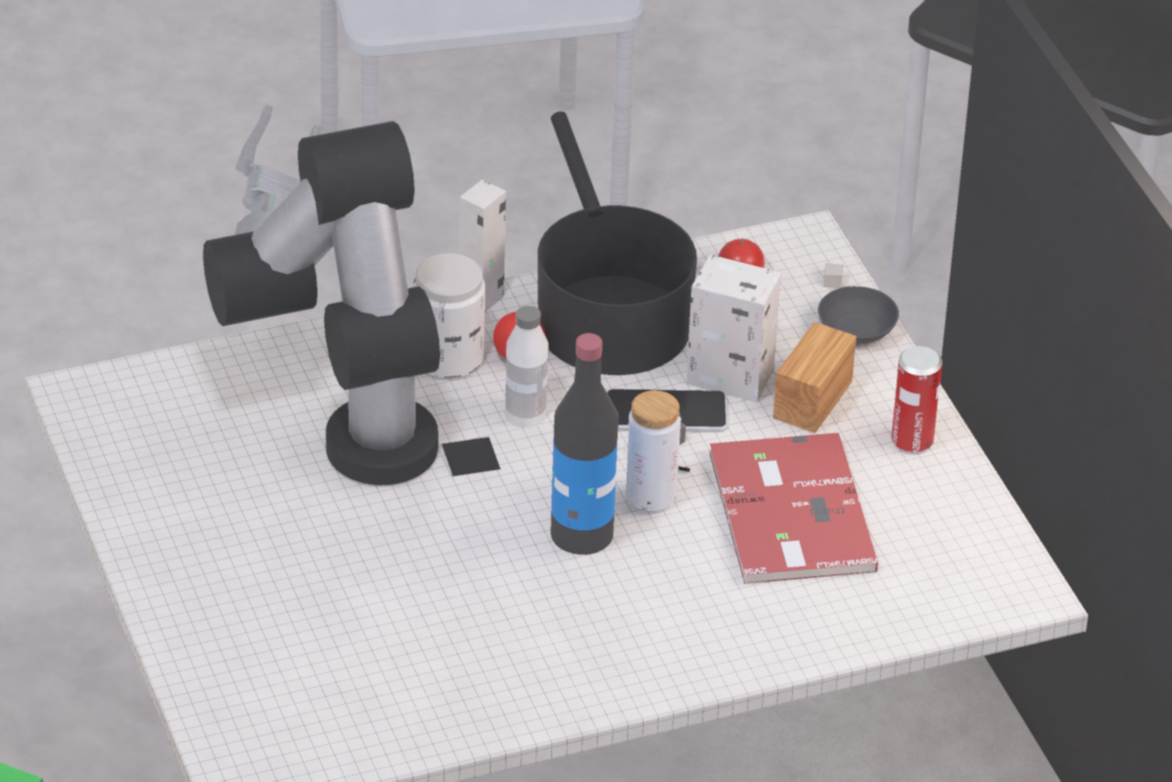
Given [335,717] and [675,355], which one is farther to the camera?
[675,355]

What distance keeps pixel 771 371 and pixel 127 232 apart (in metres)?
1.580

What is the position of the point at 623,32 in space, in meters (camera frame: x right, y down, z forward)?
(0.054, -0.523, 6.649)

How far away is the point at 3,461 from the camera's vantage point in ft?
21.467

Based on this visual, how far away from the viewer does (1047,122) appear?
569.0 centimetres

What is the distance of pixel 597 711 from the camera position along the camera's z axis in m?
5.237

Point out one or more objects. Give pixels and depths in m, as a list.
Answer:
- book (792, 508): 5.487 m
- bowl (859, 312): 5.785 m

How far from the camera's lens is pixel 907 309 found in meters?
6.861

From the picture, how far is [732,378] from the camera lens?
18.519 ft

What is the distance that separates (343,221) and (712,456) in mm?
552

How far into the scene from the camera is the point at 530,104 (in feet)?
23.681

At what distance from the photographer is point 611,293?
5802 mm

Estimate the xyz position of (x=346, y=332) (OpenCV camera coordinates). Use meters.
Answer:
(-0.283, -0.069, 5.390)

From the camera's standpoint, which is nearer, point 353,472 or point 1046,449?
point 353,472

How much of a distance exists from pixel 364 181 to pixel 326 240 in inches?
3.91

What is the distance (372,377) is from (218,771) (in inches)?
21.50

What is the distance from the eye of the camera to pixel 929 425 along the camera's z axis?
18.259ft

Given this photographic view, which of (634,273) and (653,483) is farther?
(634,273)
